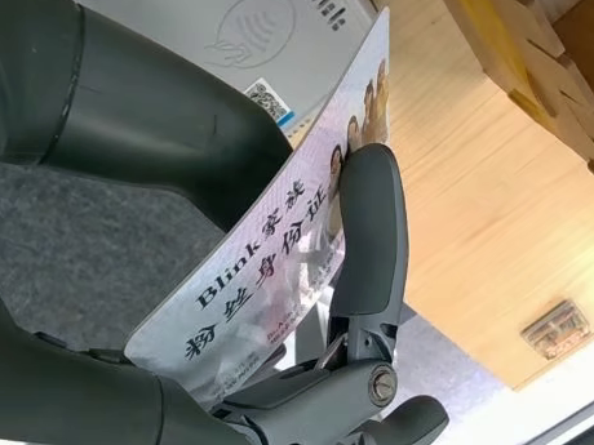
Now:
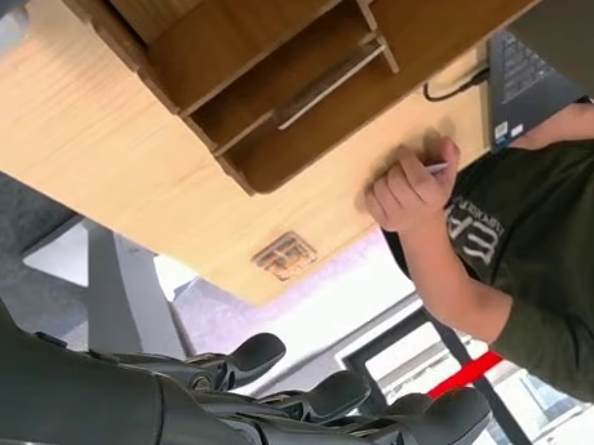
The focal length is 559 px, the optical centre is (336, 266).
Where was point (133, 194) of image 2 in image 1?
[424, 252]
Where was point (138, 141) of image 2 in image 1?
[443, 189]
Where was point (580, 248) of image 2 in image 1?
out of view
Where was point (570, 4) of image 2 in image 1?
out of view
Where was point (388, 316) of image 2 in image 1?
out of view
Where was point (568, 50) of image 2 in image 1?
out of view
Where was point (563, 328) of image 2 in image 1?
out of view
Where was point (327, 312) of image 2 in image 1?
[521, 407]
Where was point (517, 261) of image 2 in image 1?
out of view
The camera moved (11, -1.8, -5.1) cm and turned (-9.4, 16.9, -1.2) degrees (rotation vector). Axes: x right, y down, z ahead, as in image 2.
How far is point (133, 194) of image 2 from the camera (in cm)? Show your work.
Match in image 1: (424, 252)
Lens distortion: small
Without the rotation = (424, 252) rotated by (9.4, -16.9, 1.2) degrees = (259, 159)
Parallax in x = 259 - 133 = 126 px
Pixels from centre = 259 - 336 = -77 px
Depth = (focal length * move right - pixels from centre * move ahead) / parallax = (559 * 11 - (-77) * (-5.1)) / 126 = (6149 - 392.7) / 126 = 5756.3 / 126 = 45.7 cm
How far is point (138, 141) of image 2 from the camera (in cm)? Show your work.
Match in image 1: (443, 189)
Lens distortion: small
Without the rotation = (443, 189) rotated by (9.4, -16.9, 1.2) degrees = (280, 94)
Parallax in x = 280 - 138 = 142 px
Pixels from centre = 280 - 336 = -56 px
Depth = (focal length * move right - pixels from centre * move ahead) / parallax = (559 * 11 - (-56) * (-5.1)) / 142 = (6149 - 285.6) / 142 = 5863.4 / 142 = 41.3 cm
